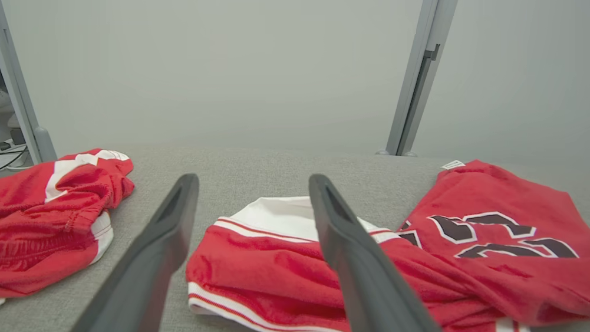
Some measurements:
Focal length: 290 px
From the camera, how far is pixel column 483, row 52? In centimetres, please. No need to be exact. Roughly 65 cm.
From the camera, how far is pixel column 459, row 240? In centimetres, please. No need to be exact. Roughly 24 cm.
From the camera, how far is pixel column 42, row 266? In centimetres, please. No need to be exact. Roughly 20 cm.
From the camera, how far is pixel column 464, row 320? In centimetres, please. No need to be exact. Roughly 19 cm.
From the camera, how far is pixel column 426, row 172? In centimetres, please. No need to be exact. Roughly 41 cm.
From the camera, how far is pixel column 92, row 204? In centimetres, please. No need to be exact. Roughly 25 cm.
